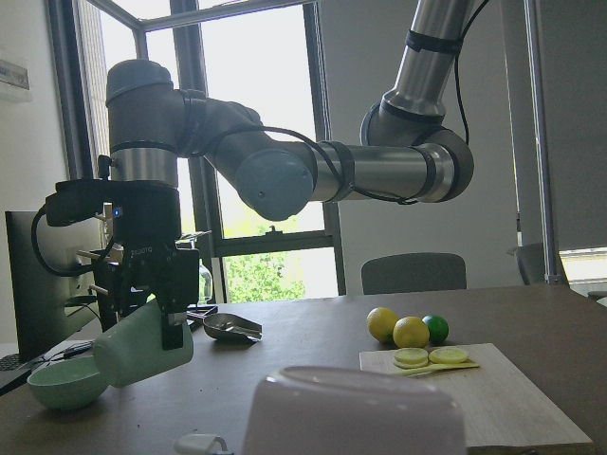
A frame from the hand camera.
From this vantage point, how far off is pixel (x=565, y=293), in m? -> 1.135m
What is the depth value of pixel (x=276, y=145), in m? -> 0.507m
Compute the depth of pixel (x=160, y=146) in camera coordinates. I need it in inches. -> 19.2in
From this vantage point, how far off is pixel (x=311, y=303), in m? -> 1.334m
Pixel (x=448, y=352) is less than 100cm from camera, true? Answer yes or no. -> yes
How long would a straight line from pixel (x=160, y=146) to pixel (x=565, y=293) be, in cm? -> 108.6cm
